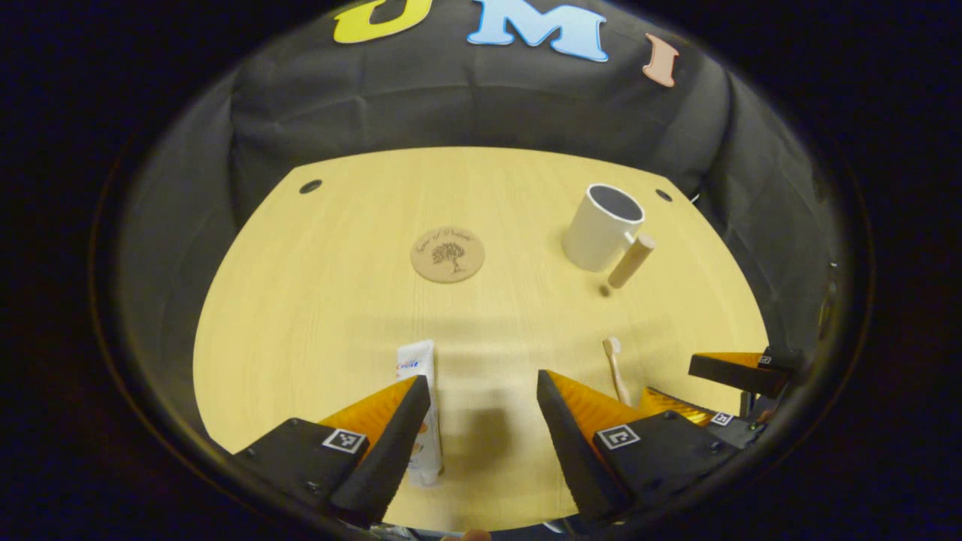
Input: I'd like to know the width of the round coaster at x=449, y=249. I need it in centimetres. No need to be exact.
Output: ~10 cm
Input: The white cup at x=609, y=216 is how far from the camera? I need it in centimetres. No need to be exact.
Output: ~24 cm
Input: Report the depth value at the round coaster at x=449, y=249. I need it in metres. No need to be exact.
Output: ~0.32 m
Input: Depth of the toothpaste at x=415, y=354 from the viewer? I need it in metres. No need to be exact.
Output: ~0.22 m
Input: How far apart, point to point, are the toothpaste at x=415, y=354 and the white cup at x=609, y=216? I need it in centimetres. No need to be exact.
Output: ~27 cm
